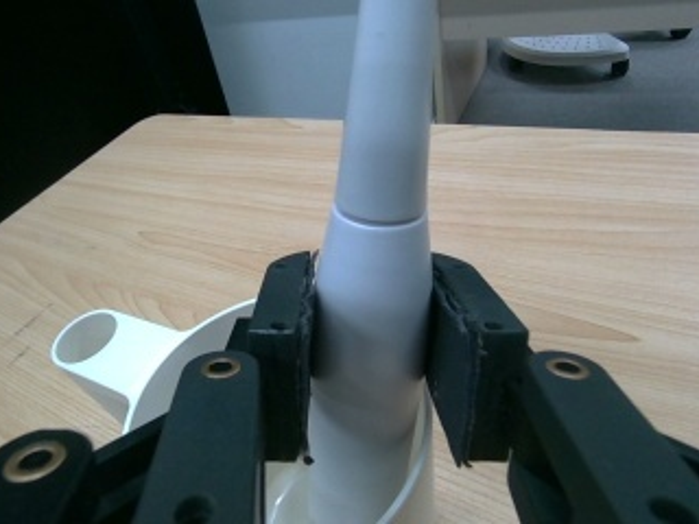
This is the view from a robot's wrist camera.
<question>How far off is point (66, 110) from whoever took this picture (cm)?</question>
<answer>125.1 centimetres</answer>
<question>How far from the camera would you say point (407, 121) is (cm)?</question>
<answer>7.6 centimetres</answer>
<question>Q: distance between point (614, 343) and point (66, 110) (cm)?</question>
<answer>143.5 centimetres</answer>
<question>Say how far point (407, 121) is from point (584, 31). Measure in cm.</question>
<answer>127.4 centimetres</answer>
<question>Does point (614, 343) appear deeper in the image than point (398, 228)?</question>
<answer>Yes</answer>
<question>Is it more than 300 centimetres from the camera to point (584, 31)?</question>
<answer>No</answer>
